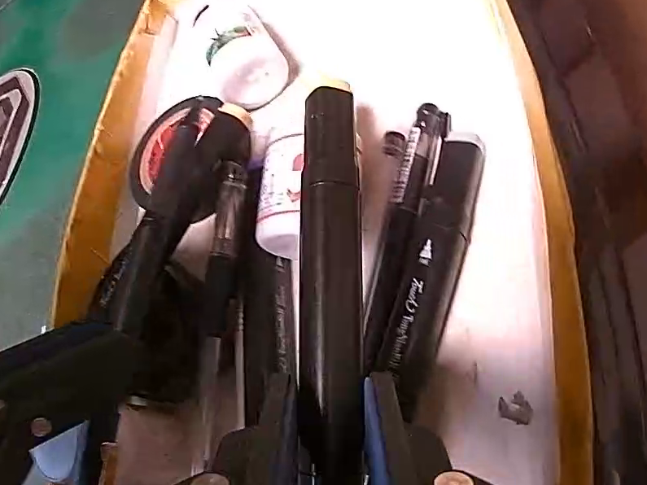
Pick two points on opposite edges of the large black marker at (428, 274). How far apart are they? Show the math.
Physical size ≈ 1.7 cm
Endpoints: (404, 267), (456, 282)
Size in pixels = √((456 − 404)² + (282 − 267)²) = 54 px
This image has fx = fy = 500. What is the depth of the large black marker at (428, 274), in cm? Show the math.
Distance = focal length × physical size ÷ size in pixels = 500 × 1.7 ÷ 54 = 15.7 cm
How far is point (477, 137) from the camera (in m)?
0.166
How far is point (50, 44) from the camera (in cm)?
35.8
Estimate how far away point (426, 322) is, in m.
0.150
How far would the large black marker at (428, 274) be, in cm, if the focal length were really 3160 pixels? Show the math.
Distance = focal length × physical size ÷ size in pixels = 3160 × 1.7 ÷ 54 = 99.5 cm
